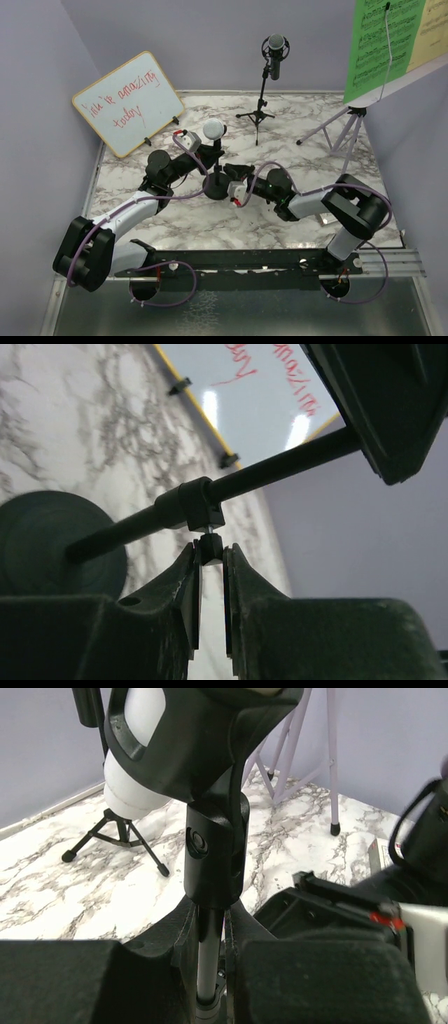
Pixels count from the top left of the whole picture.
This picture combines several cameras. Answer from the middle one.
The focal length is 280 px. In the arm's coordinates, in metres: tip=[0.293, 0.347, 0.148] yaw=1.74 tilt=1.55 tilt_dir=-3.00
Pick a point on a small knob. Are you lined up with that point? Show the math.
Small knob: pixel (208, 548)
Spot straight below the gripper: (215, 549)
Offset right in the image ~ -0.014 m
Offset up in the image ~ -0.008 m
Image right, in the arm's axes = (cos(yaw), sin(yaw)) = (cos(1.74), sin(1.74)) = (-0.168, 0.986)
Image up, in the arm's axes = (-sin(yaw), cos(yaw)) = (-0.986, -0.168)
Move = offset right * image right + offset up * image up = -0.014 * (-0.168, 0.986) + (-0.008) * (-0.986, -0.168) = (0.010, -0.012) m
Target = tip + move = (0.293, 0.347) + (0.010, -0.012) = (0.303, 0.335) m
Distance to move = sqrt(0.010**2 + (-0.012)**2) = 0.016 m
Lined up (within 0.02 m)? 0.016 < 0.02, so yes
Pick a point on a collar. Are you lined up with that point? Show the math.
Collar: pixel (197, 505)
Spot straight below the gripper: (215, 549)
Offset right in the image ~ -0.028 m
Offset up in the image ~ 0.009 m
Image right, in the arm's axes = (cos(yaw), sin(yaw)) = (cos(1.74), sin(1.74)) = (-0.168, 0.986)
Image up, in the arm's axes = (-sin(yaw), cos(yaw)) = (-0.986, -0.168)
Move = offset right * image right + offset up * image up = -0.028 * (-0.168, 0.986) + 0.009 * (-0.986, -0.168) = (-0.004, -0.029) m
Target = tip + move = (0.293, 0.347) + (-0.004, -0.029) = (0.289, 0.318) m
Distance to move = sqrt((-0.004)**2 + (-0.029)**2) = 0.029 m
Lined up (within 0.02 m)? 0.029 >= 0.02, so no
